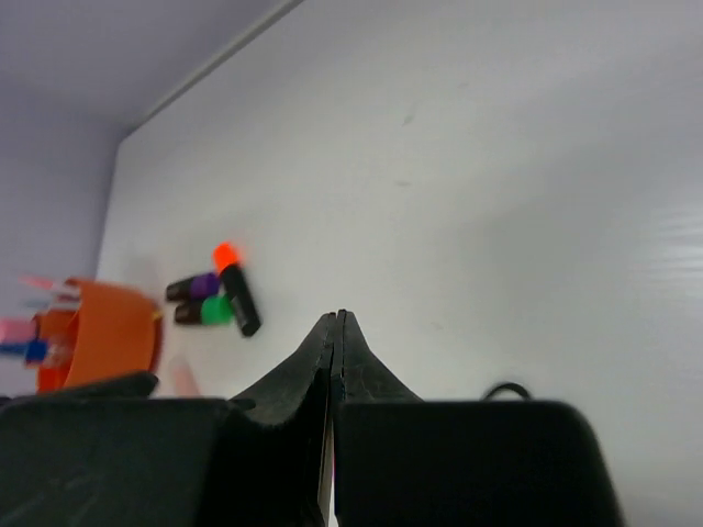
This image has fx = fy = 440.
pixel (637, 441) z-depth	7.6 in
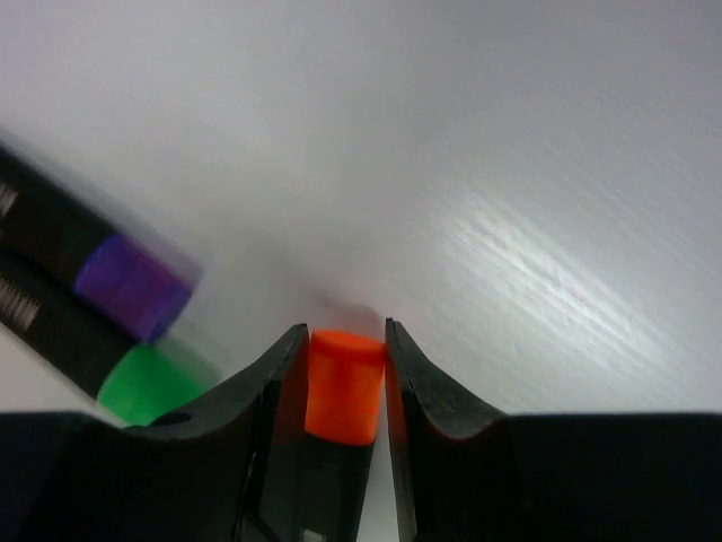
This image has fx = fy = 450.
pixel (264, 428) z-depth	3.0 in
